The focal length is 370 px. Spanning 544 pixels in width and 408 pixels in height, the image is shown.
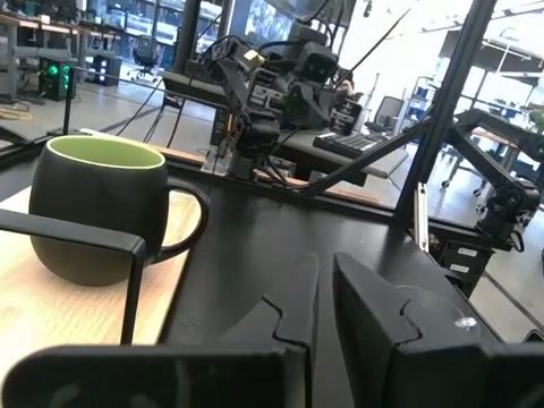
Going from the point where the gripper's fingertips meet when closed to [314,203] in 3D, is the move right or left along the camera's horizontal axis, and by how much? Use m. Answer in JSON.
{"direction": "right", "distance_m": 0.073}

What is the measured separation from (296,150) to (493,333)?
2.261ft

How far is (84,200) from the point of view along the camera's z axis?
0.264 m

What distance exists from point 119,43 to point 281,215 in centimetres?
479.6

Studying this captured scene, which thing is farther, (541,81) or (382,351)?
(541,81)

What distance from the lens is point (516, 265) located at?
10.356 feet

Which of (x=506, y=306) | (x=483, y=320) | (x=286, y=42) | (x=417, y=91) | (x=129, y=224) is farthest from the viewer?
(x=417, y=91)

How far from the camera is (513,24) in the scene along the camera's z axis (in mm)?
4047

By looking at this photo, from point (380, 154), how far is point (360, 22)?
3720 mm

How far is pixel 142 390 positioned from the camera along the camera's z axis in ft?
0.120

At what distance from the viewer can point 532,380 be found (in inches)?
1.35

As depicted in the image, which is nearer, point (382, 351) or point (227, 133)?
point (382, 351)

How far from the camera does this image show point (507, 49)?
412.5 centimetres

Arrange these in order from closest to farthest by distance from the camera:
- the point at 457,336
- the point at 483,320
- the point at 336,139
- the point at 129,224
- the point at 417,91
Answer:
1. the point at 457,336
2. the point at 129,224
3. the point at 483,320
4. the point at 336,139
5. the point at 417,91

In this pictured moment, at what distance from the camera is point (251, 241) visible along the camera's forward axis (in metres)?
0.547

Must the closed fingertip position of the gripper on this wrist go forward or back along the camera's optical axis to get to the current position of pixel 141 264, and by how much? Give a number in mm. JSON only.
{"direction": "forward", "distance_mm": 20}

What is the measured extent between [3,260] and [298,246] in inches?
14.44

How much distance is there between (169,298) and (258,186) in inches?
18.11

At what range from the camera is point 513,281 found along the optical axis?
282.0 cm

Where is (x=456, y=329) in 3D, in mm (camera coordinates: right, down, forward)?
(32, 21, 60)

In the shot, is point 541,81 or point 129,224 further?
point 541,81

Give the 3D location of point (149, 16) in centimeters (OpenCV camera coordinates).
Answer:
(-148.8, -228.0, 454.2)

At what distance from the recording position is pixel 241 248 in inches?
20.38

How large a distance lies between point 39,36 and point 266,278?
463.5cm

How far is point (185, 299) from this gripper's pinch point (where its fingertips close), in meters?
0.308

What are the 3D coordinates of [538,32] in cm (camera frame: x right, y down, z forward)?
(302.9, -195.1, 396.9)

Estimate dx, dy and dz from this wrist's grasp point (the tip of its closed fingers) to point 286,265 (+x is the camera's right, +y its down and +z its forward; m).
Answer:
(0.004, 0.065, 0.397)
